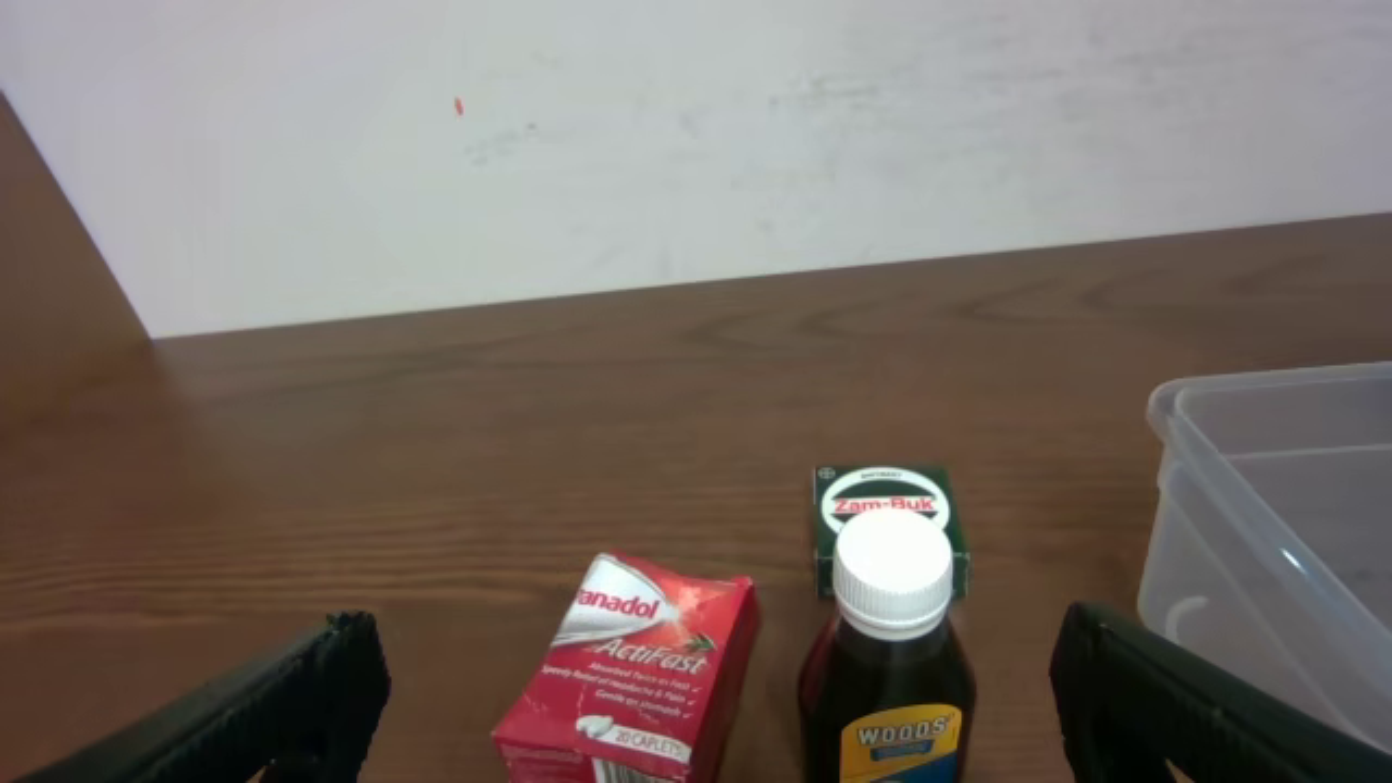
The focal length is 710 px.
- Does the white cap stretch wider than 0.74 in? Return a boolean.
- true
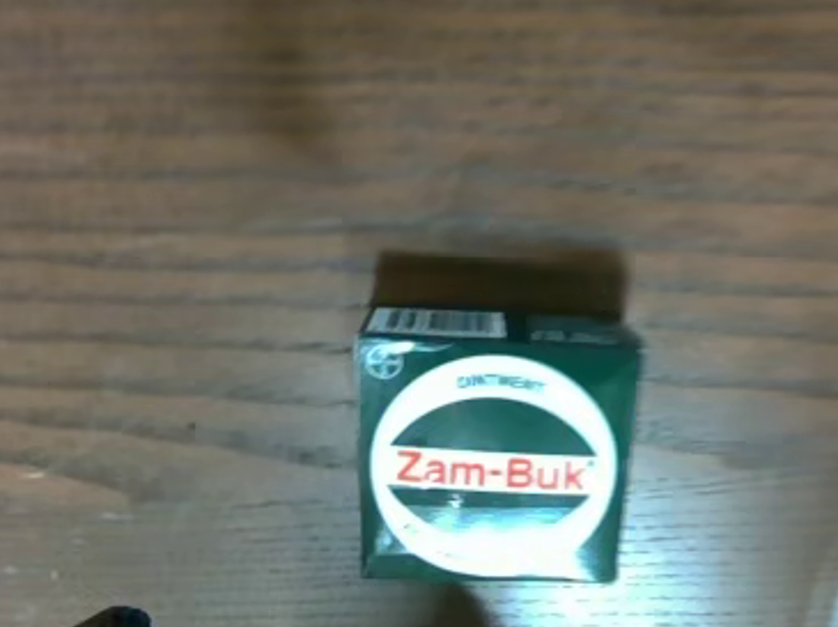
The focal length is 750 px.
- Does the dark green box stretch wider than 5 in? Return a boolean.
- false
